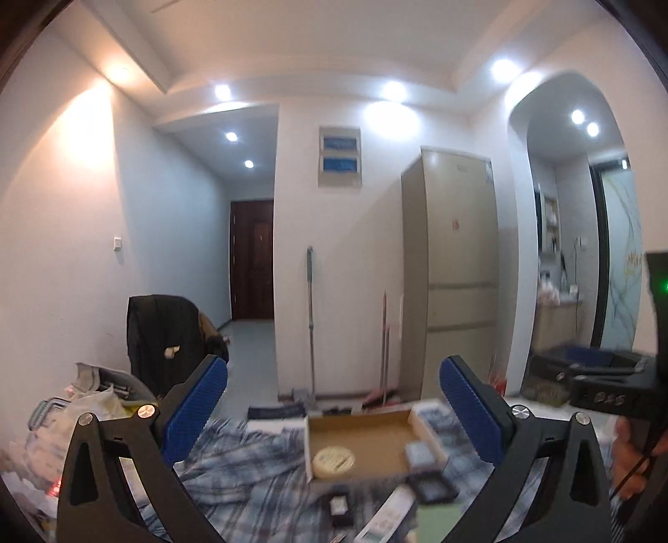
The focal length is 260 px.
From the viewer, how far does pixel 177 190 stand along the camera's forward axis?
2350 mm

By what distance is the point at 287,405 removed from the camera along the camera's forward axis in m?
1.768

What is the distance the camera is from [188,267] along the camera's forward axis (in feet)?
9.095

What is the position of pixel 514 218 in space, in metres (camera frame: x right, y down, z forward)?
(1.297, -0.458, 1.468)

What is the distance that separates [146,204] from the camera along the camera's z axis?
1789 mm

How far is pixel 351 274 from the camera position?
71.37 inches

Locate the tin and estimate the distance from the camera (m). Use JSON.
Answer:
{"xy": [334, 459], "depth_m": 0.347}

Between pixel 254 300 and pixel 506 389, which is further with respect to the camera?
pixel 254 300

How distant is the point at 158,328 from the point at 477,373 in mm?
2006

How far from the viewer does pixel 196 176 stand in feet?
9.219

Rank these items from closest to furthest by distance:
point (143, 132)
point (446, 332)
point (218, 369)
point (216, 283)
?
1. point (218, 369)
2. point (446, 332)
3. point (143, 132)
4. point (216, 283)

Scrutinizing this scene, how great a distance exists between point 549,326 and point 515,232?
32.88 inches

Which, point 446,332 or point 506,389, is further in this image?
point 506,389

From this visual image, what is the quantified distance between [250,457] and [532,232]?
2059 mm

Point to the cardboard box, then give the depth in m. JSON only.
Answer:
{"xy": [358, 435], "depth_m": 0.471}

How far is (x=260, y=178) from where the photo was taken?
3907 mm

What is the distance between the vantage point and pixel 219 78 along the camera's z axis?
131.9 cm

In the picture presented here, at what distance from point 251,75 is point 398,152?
4.191 ft

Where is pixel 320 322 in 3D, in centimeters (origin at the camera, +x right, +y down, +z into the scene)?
(-9.9, 28.9, 181.6)
